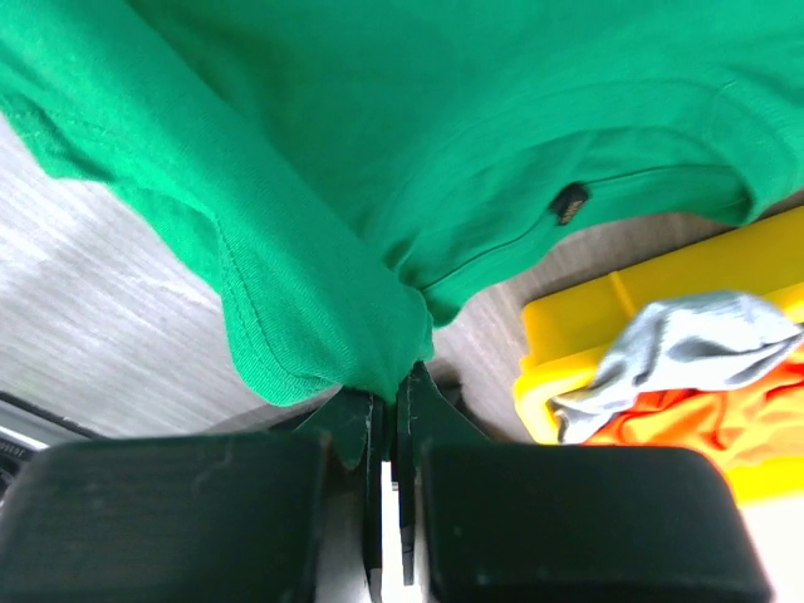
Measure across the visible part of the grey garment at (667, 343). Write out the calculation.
Actual span: about 3.6 cm
Opposite edges: (653, 303), (682, 387)
Span in pixels = sqrt((682 - 653)^2 + (387 - 303)^2) = 89 px
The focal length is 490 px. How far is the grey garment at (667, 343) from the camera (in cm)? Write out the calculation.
Distance = focal length * actual span / span in pixels = 490 * 3.6 / 89 = 19.8 cm
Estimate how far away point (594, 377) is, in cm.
20.8
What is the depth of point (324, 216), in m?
0.132
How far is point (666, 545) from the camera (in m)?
0.030
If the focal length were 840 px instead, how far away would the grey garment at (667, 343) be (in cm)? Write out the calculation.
Distance = focal length * actual span / span in pixels = 840 * 3.6 / 89 = 34.0 cm
